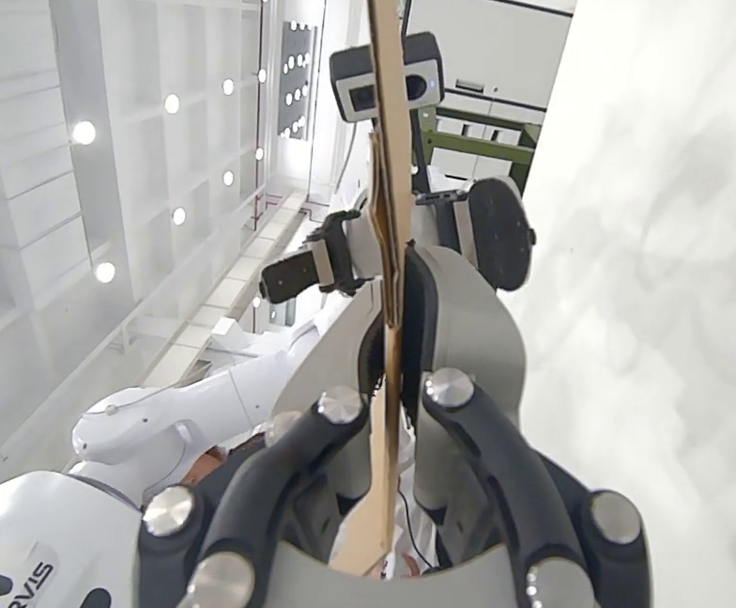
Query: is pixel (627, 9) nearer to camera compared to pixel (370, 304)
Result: no
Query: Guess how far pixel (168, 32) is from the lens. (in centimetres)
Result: 512.1
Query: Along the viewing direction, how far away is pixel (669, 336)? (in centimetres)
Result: 28.1
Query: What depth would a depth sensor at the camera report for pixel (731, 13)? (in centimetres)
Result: 23.6
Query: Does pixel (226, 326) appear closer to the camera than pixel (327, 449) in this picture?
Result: no
